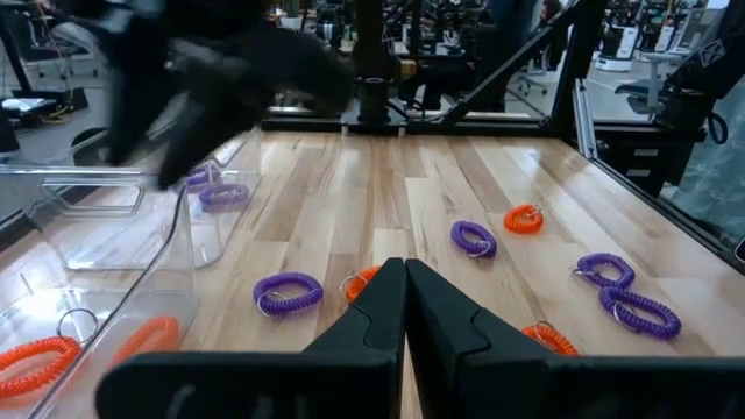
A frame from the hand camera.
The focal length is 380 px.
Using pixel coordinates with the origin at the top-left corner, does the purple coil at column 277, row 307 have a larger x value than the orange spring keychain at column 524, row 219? No.
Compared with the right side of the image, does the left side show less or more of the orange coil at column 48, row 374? More.
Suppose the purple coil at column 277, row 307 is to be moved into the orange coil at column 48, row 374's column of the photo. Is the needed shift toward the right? No.
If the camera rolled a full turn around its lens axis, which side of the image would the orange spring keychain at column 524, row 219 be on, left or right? Right.
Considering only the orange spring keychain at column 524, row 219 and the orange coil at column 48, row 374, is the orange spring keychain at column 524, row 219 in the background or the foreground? The background.
